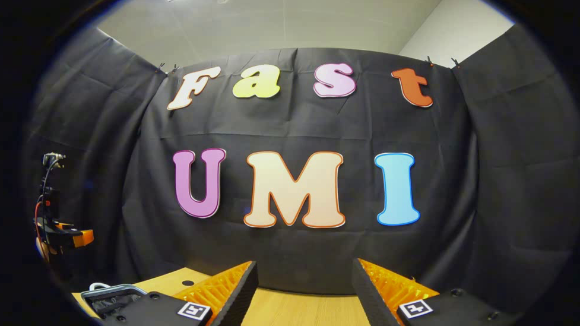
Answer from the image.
I need to know: is the surface at column 444, row 86 nearer the camera than the surface at column 190, row 282 is? Answer yes or no.
Answer: no
I need to know: is the surface at column 311, row 278 nearer the camera than the surface at column 361, row 69 is? Answer yes or no.
Answer: yes
Camera distance of the surface at column 237, row 253?
Answer: I'd estimate 64.6 cm.
